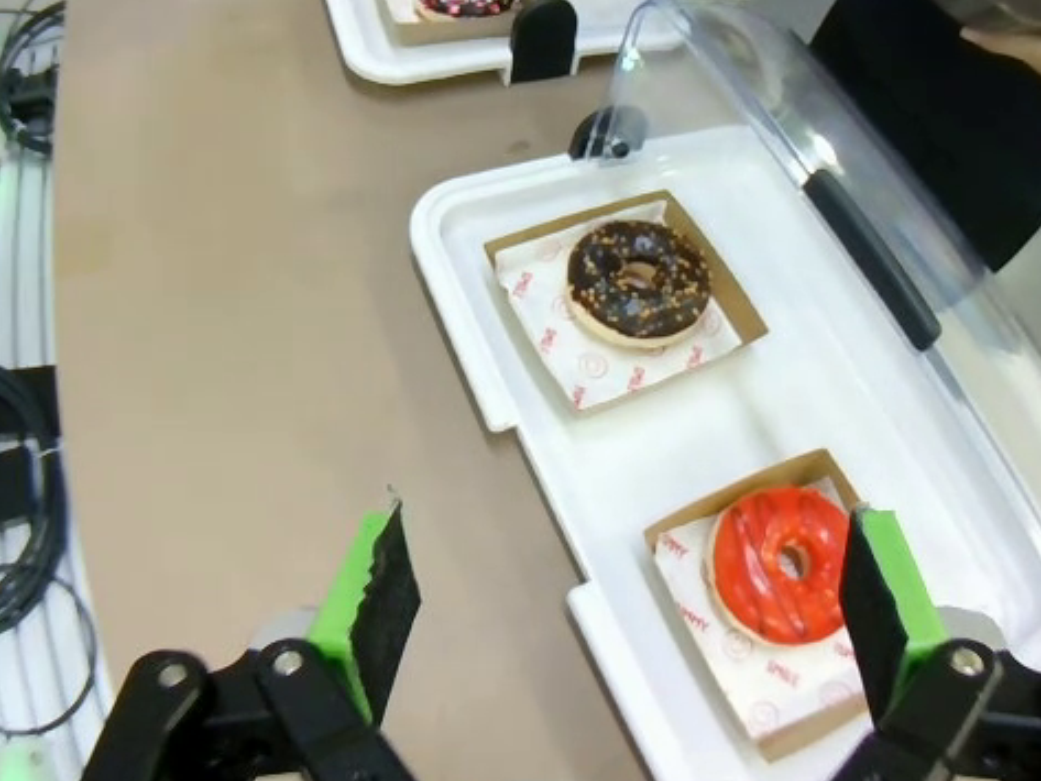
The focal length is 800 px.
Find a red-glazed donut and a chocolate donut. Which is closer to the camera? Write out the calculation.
Red-glazed donut: pixel (777, 542), depth ≈ 41.9 cm
Chocolate donut: pixel (641, 280), depth ≈ 50.6 cm
Compare the depths: 41.9 < 50.6
Closer: red-glazed donut
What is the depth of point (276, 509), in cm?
41.1
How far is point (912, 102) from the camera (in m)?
0.697
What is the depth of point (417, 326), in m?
0.491
